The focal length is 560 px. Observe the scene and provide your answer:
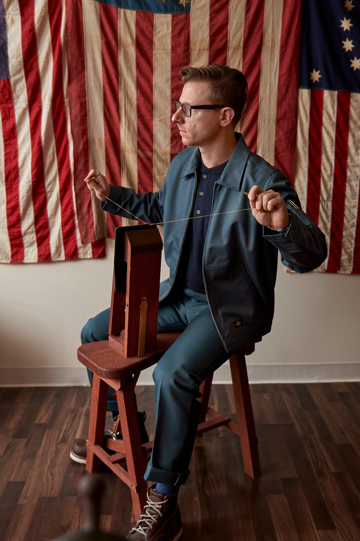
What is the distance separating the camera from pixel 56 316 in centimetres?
306

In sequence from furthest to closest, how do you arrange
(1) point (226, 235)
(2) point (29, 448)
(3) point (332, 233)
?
(3) point (332, 233) → (2) point (29, 448) → (1) point (226, 235)

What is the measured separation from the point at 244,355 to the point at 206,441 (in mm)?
585

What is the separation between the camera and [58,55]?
8.81 feet

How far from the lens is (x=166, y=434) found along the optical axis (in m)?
1.87

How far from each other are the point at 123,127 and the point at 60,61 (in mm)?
429

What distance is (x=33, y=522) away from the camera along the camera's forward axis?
200cm

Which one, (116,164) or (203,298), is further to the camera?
(116,164)

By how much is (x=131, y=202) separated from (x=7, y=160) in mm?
831

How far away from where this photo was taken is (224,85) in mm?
2063

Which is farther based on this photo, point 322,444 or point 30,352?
point 30,352

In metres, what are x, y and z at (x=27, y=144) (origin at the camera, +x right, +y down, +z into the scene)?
(-0.76, -0.63, 2.79)

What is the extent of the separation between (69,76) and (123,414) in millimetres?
1677

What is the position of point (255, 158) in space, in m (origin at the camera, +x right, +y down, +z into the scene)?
(0.28, -0.42, 2.10)

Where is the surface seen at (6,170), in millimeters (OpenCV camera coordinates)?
(-877, -503, 2824)

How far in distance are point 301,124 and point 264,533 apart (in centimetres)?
187

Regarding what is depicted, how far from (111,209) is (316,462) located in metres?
1.38

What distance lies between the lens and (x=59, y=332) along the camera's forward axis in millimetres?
3082

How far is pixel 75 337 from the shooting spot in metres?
3.09

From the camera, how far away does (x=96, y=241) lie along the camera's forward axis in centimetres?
293

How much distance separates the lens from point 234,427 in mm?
2338

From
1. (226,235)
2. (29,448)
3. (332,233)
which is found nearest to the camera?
(226,235)

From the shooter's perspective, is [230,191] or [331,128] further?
[331,128]
